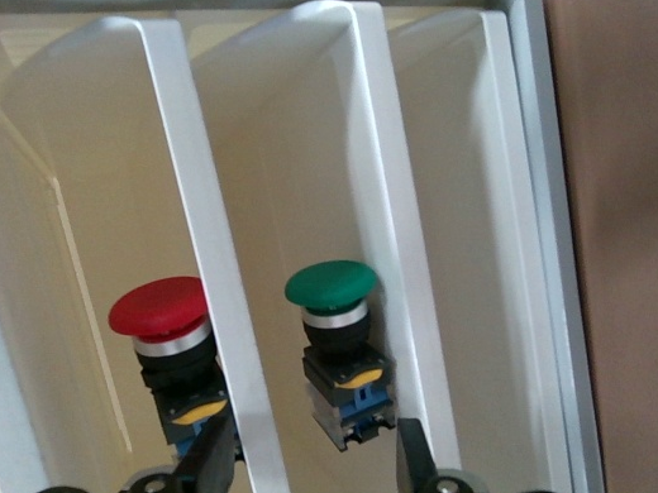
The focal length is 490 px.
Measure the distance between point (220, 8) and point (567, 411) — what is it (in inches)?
8.65

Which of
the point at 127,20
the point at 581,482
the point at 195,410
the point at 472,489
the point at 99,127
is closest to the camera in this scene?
the point at 472,489

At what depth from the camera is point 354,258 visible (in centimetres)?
21.5

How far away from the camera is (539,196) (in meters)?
0.213

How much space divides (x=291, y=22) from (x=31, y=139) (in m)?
0.162

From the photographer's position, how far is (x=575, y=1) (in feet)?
0.652

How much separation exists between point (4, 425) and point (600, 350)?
0.226 m

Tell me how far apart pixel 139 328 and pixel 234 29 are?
4.50 inches

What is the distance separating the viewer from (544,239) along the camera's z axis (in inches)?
8.45

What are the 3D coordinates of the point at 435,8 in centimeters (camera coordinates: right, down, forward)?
(4.4, -9.8, 20.5)

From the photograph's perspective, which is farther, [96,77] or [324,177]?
[324,177]

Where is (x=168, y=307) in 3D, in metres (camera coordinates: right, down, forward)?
(-0.055, 0.021, 0.171)

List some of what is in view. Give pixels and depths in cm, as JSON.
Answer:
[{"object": "green button", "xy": [338, 339], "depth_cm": 20.3}, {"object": "red button", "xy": [163, 331], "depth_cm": 16.9}, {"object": "white drawer wall", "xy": [228, 310], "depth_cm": 15.7}]

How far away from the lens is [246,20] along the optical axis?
0.596 ft

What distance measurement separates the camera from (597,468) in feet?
0.726

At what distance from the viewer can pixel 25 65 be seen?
169mm

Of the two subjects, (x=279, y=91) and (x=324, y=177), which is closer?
(x=324, y=177)

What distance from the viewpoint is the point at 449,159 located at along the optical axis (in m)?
0.245
